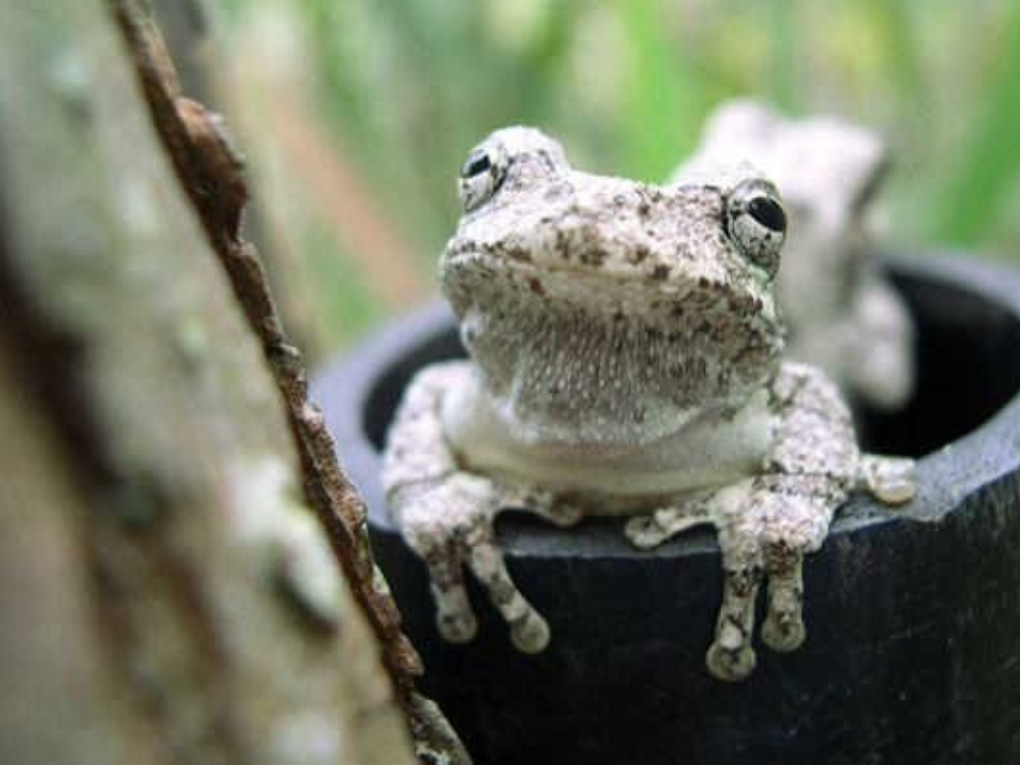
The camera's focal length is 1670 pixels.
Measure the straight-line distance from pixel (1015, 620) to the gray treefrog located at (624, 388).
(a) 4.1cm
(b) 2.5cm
b
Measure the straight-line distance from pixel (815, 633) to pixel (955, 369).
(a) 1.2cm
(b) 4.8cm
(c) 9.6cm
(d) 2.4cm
b
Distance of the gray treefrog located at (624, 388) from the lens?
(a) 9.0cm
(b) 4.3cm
a
